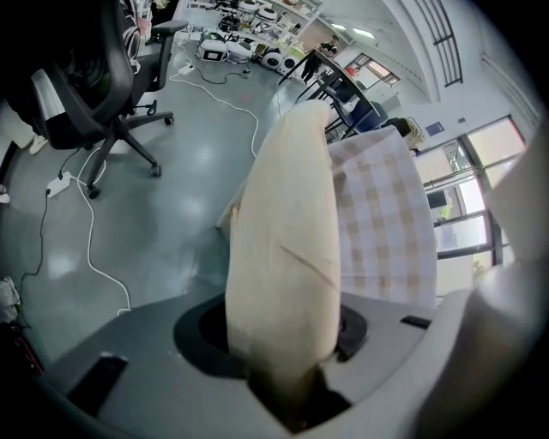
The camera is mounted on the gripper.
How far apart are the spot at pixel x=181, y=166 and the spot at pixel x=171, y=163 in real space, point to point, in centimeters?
5.9 cm.
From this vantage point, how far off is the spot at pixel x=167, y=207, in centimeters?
53.4 cm.
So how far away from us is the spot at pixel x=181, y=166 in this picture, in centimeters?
59.9 cm.
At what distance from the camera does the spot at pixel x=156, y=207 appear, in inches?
19.9 in.
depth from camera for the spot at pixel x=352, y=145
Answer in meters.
0.322 m.
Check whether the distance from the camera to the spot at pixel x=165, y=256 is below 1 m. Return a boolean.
True
